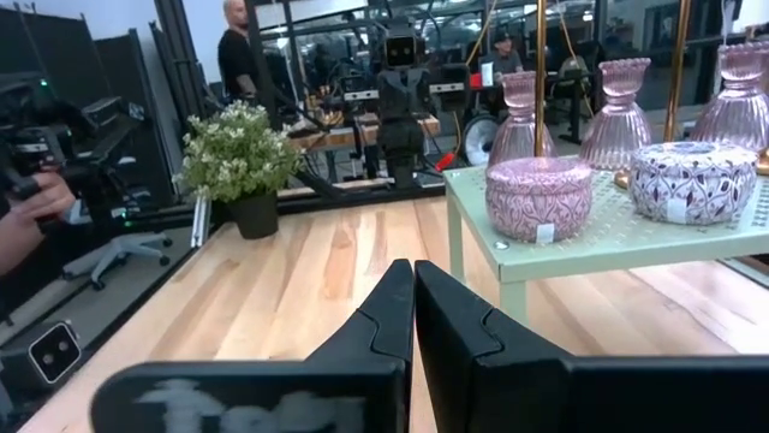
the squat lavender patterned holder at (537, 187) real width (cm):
5.9
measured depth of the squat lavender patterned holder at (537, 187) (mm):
216
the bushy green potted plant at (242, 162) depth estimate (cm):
57.2
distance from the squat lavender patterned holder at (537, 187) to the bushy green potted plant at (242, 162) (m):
0.462
